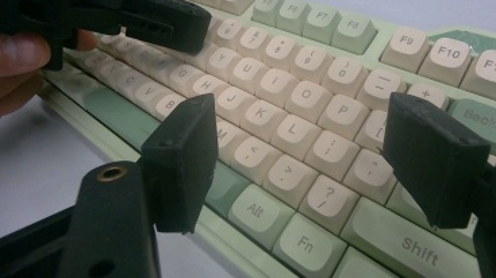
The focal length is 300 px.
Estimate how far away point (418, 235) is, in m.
0.099
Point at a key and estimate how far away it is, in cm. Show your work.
Position in the image: (319, 146)
Edge pixels: (313, 143), (349, 164)
Span in pixels = sqrt((349 - 313)**2 + (164 - 143)**2) = 42 px
Actual span ~ 1.7 cm
Depth = focal length * actual span / span in pixels = 300 * 1.7 / 42 = 12.1 cm
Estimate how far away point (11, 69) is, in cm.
12.8
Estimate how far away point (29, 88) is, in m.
0.169
